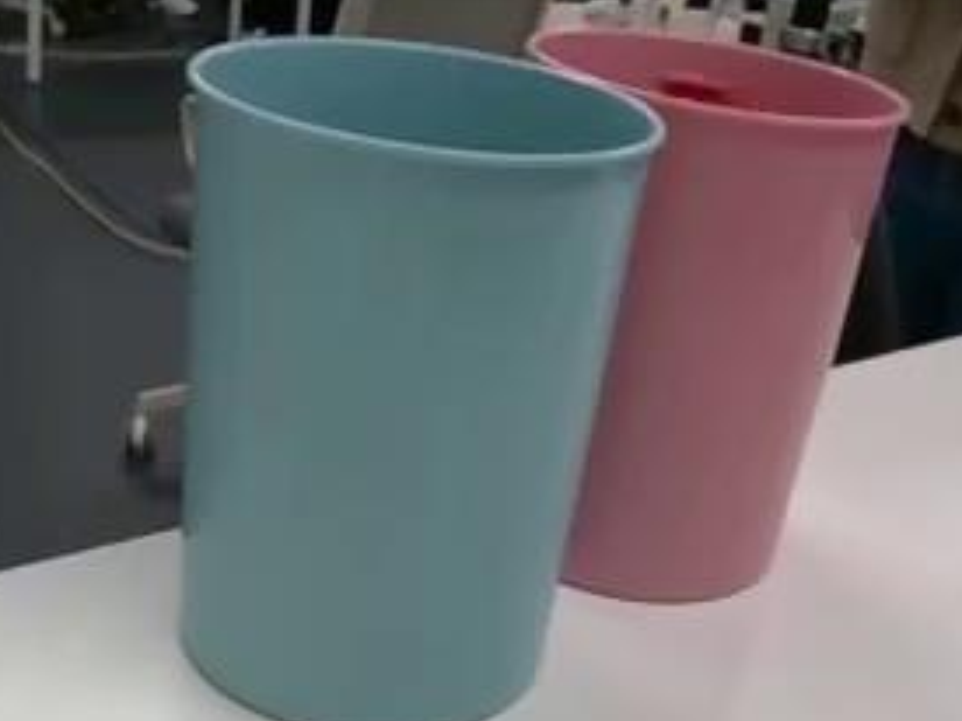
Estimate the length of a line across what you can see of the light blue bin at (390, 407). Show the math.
Actual size ≈ 13.3 cm
Edge pixels: (191, 386), (596, 394)
Size in the image = √((596 - 191)² + (394 - 386)²) = 405 px
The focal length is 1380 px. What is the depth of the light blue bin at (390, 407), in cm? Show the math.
Distance = focal length · actual size / size in the image = 1380 · 13.3 / 405 = 45.3 cm
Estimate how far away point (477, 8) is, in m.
1.725
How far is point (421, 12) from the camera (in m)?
1.671
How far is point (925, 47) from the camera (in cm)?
141.5
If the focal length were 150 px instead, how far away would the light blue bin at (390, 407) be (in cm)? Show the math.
Distance = focal length · actual size / size in the image = 150 · 13.3 / 405 = 4.9 cm
